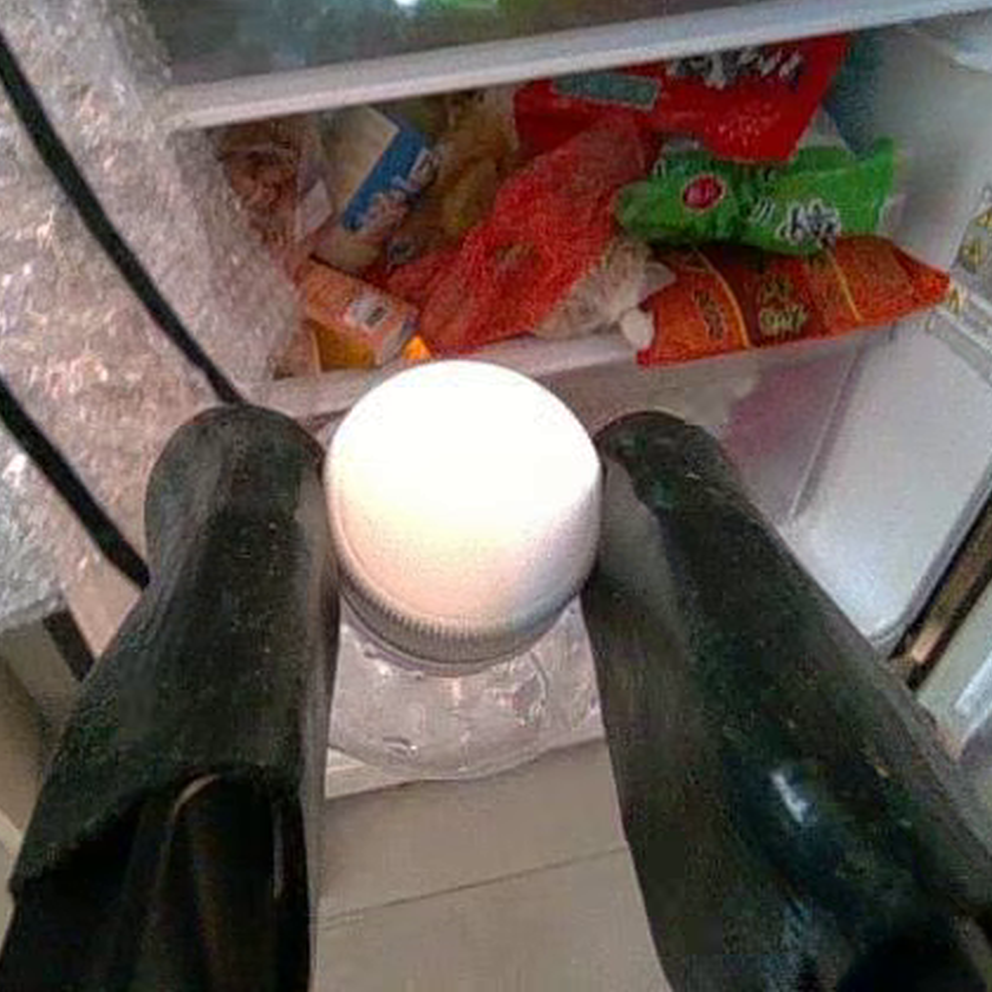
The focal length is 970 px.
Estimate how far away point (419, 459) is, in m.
0.09
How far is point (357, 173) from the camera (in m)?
0.65
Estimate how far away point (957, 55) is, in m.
0.59
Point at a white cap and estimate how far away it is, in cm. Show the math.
Pixel: (461, 497)
Edges: (441, 363), (496, 665)
Size in pixels = √((496 − 441)² + (665 − 363)²) = 307 px
True size ≈ 2.9 cm
Distance = focal length × true size / size in pixels = 970 × 2.9 / 307 = 9.2 cm
